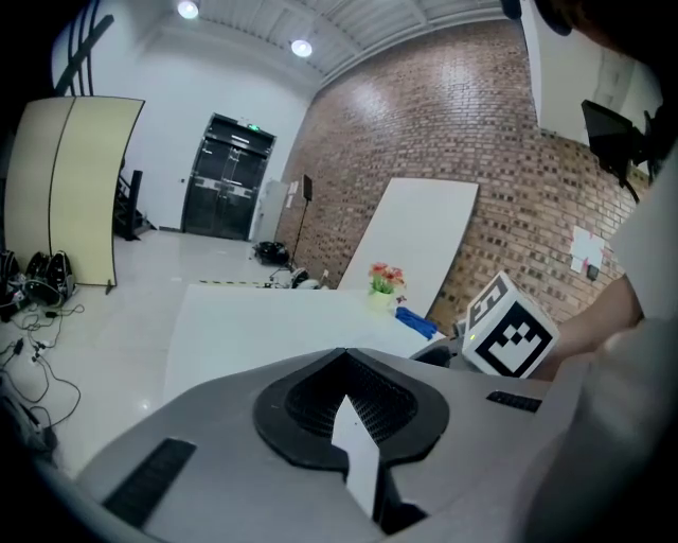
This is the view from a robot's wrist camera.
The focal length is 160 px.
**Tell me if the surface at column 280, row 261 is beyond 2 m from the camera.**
Yes.

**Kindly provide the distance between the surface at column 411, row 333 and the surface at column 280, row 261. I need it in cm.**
322.2 cm.

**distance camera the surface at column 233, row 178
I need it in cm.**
361.0 cm.

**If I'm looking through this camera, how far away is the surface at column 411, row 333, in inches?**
20.6 in.

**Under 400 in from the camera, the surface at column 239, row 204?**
Yes.

